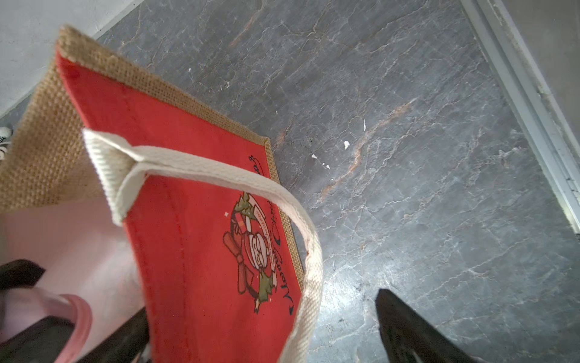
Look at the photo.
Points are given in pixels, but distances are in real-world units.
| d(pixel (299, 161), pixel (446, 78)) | 212 mm |
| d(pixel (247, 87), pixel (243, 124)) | 56 mm |
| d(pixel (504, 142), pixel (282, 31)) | 324 mm |
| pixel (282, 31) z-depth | 312 mm |
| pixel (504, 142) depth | 245 mm |
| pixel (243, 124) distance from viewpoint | 326 mm |
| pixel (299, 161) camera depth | 305 mm |
